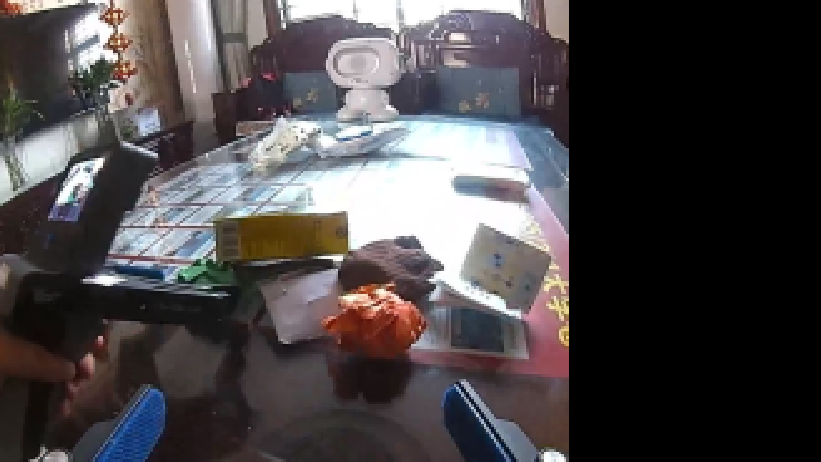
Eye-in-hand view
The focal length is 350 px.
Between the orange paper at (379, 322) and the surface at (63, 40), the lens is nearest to the orange paper at (379, 322).
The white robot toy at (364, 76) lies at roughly 108.0 cm from the camera.
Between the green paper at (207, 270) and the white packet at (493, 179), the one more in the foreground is the green paper.
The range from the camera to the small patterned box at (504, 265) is 23.6 cm.
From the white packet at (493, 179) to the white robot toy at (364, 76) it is 76.8 cm.
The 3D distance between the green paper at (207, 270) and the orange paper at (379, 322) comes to 15.5 cm.
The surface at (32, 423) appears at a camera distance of 14.8 cm.
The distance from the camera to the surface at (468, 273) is 25.9 cm.
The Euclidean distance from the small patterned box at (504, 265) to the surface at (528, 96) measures 207.4 cm.
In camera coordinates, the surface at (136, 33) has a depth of 225.5 cm.
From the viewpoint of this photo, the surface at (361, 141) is 67.6 cm away.
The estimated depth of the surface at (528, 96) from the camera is 162.2 cm.
